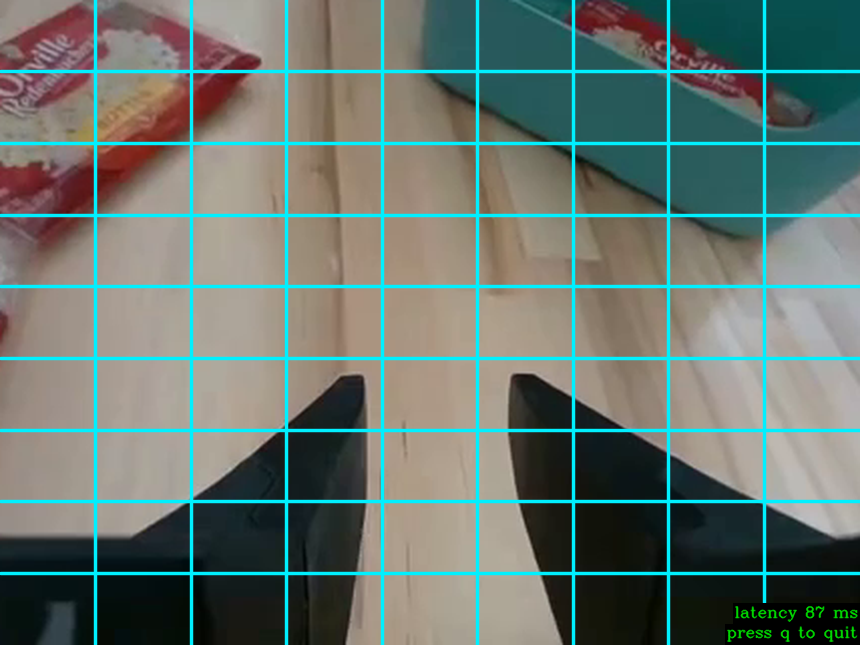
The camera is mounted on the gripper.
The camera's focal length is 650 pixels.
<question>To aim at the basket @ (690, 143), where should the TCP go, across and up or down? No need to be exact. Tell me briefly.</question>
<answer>Correction is 14 cm right and 1 cm up.</answer>
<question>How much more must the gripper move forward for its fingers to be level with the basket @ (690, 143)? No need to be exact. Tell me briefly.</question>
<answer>Something like 23 cm.</answer>
